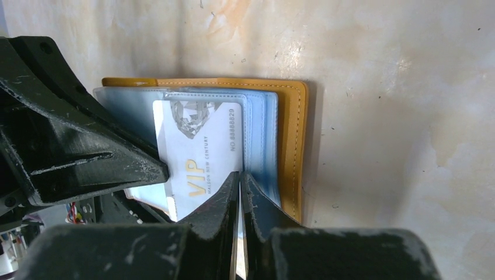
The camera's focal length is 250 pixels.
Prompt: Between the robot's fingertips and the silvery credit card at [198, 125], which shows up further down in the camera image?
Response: The robot's fingertips.

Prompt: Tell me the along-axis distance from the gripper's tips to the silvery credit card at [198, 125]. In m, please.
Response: 0.021 meters.

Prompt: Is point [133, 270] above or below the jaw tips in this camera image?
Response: Below.

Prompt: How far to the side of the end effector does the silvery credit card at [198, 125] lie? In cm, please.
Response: Left: 2.4 centimeters.

